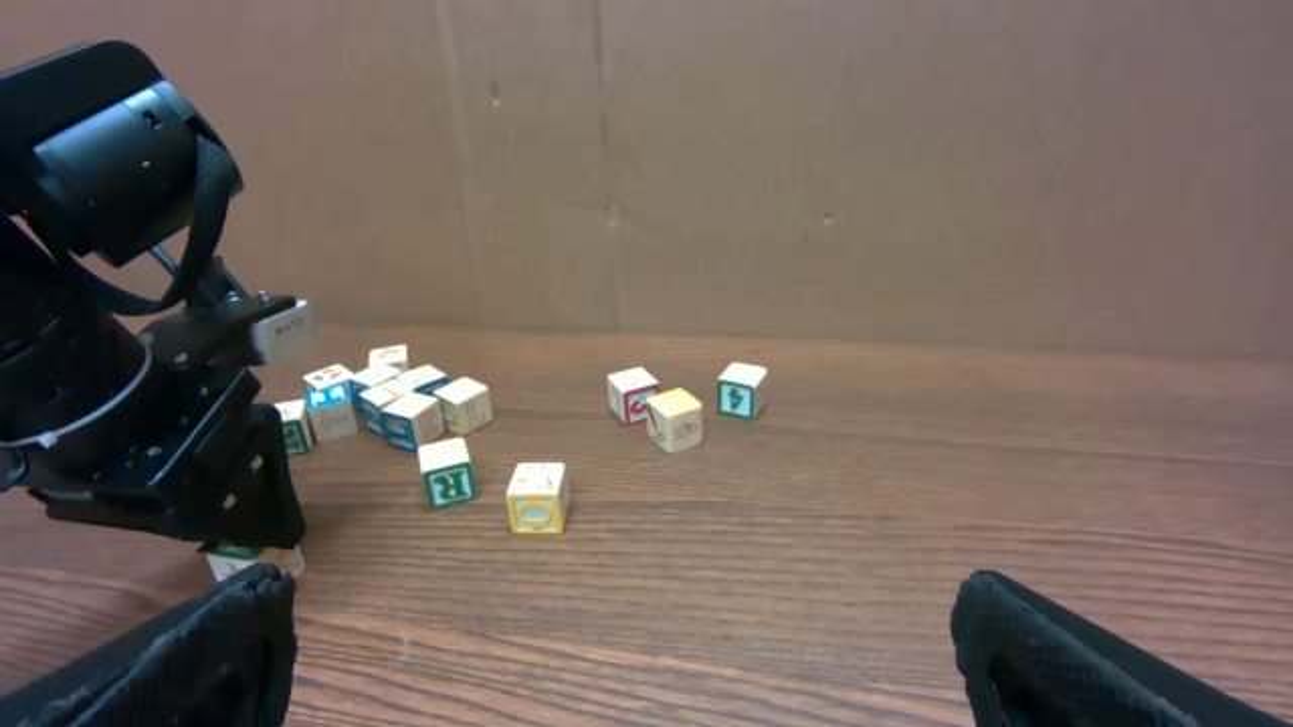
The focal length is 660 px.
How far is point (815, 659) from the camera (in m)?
0.30
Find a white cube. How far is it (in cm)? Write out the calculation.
Position in the image: (465, 394)
Opposite edges: (459, 380), (473, 429)
Apparent size = √((473 - 459)² + (429 - 380)²) = 51 px
Actual size ≈ 3.8 cm
Distance = focal length · actual size / apparent size = 660 · 3.8 / 51 = 49.2 cm
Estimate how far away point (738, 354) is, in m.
0.59
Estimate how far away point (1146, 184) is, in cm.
50.4
